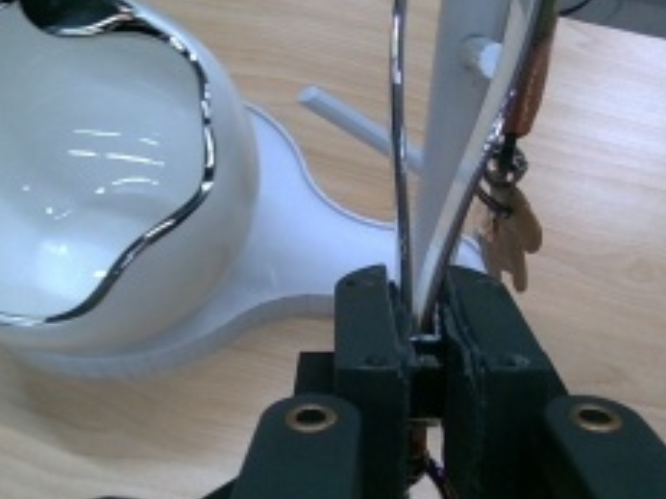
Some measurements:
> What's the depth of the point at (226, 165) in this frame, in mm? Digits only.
211
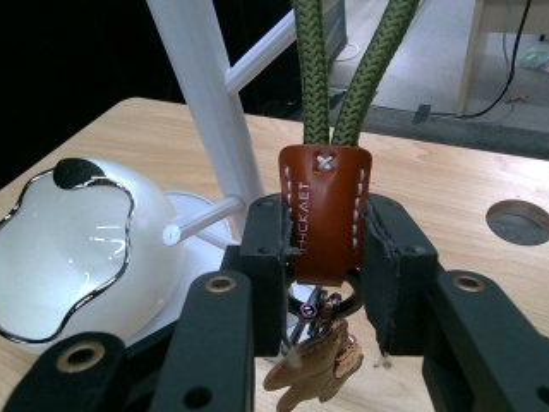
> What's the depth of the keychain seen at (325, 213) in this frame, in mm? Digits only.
91
